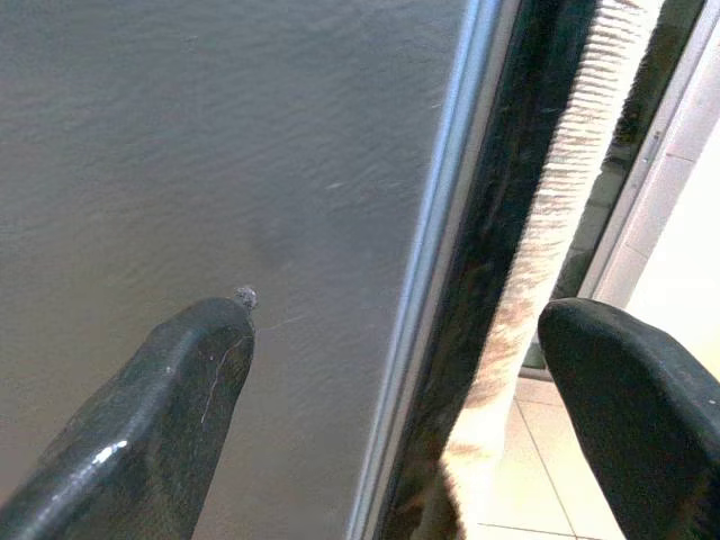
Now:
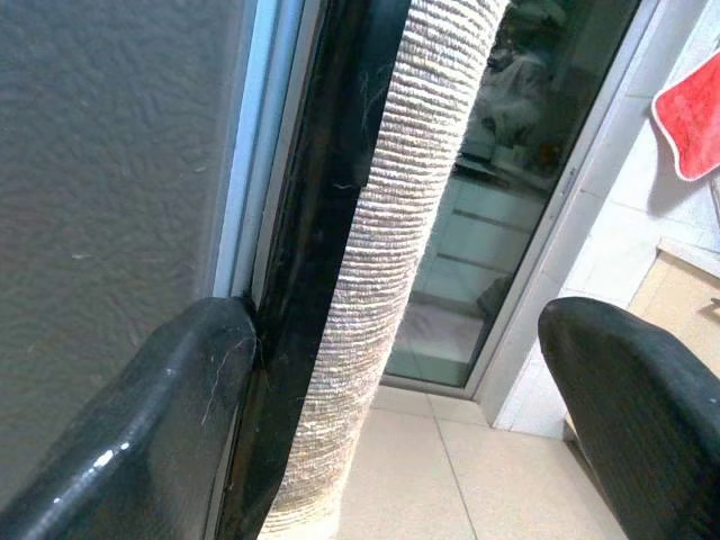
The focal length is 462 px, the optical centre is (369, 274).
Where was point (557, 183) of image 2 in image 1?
[639, 150]
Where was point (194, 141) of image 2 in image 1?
[426, 79]
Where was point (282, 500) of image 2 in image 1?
[472, 388]
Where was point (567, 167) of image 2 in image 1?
[650, 131]
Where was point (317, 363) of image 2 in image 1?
[513, 261]
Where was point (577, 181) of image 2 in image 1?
[663, 145]
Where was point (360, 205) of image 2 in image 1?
[558, 121]
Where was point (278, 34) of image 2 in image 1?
out of view
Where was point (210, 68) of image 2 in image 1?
[445, 18]
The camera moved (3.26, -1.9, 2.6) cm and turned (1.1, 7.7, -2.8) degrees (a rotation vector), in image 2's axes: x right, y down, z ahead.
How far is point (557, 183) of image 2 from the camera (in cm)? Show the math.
Match in image 1: (639, 150)
Lens distortion: small
Without the rotation = (639, 150) rotated by (-1.1, -7.7, 2.8) degrees = (565, 178)
Parallax in x = 565 − 557 = 8 px, too small to triangulate
Depth by eye ≈ 108.9 cm
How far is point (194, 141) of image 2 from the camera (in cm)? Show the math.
Match in image 1: (426, 79)
Lens distortion: small
Without the rotation = (426, 79) rotated by (-1.1, -7.7, 2.8) degrees = (373, 92)
Parallax in x = 373 − 194 = 179 px
Pixels from centre = 373 − 369 = 4 px
Depth = (focal length × move right − pixels from centre × move ahead) / parallax = (462 × 3.26 − 4 × 2.6) / 179 = (1506.12 − 10.4) / 179 = 1495.72 / 179 = 8.4 cm
